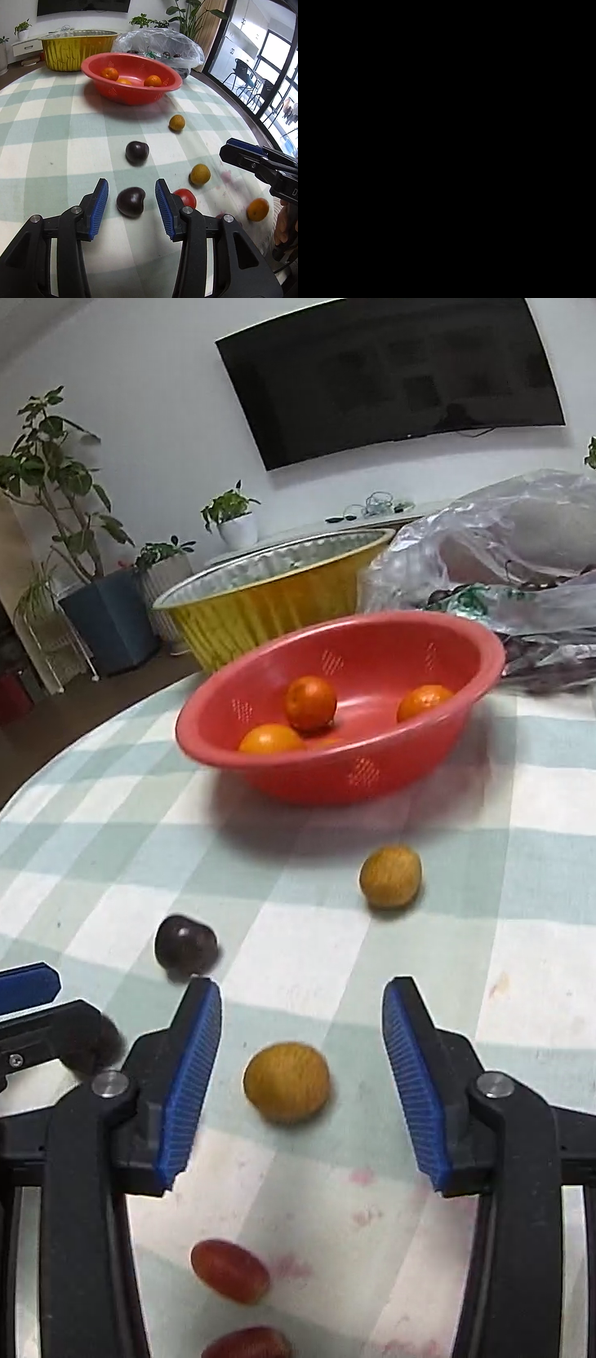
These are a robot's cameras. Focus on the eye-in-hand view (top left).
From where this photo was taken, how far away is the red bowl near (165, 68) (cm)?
28.1 centimetres.
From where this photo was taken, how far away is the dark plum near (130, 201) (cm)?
12.1 centimetres.
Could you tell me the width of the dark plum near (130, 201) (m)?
0.026 metres.
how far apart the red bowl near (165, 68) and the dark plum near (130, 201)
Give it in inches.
11.3 inches.
